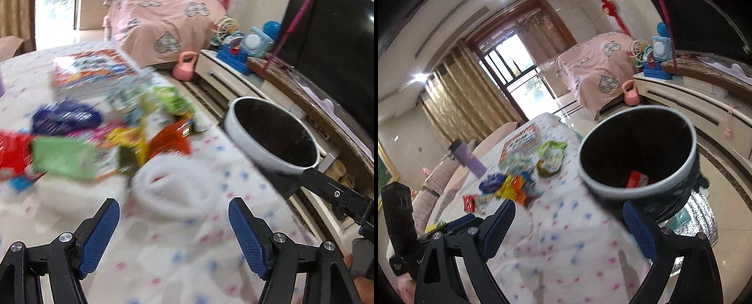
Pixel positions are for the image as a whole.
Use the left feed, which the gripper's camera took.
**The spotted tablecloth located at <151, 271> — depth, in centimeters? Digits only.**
14.4

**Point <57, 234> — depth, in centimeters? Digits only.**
13.8

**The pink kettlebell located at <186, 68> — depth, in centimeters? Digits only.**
145.0

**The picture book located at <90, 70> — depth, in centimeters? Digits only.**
30.8

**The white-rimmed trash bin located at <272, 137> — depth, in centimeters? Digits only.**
41.8

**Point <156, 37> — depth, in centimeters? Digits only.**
120.2

